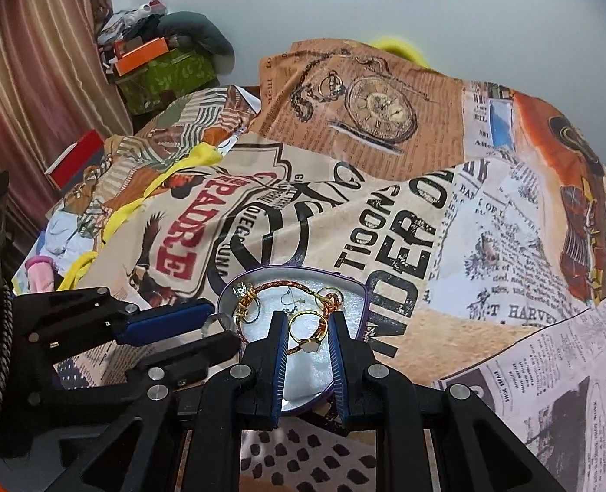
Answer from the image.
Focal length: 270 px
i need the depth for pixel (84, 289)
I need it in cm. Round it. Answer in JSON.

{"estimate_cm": 12}

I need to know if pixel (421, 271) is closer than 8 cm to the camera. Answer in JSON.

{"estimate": false}

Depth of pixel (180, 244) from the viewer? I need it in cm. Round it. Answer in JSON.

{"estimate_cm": 22}

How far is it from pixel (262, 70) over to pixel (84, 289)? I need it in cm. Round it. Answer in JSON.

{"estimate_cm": 46}

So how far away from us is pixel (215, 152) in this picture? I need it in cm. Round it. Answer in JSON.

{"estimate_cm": 43}

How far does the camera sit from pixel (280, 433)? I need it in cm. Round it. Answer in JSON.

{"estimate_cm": 14}

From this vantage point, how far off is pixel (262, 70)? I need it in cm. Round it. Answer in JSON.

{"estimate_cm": 41}

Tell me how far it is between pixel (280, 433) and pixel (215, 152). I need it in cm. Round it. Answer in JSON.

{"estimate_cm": 43}

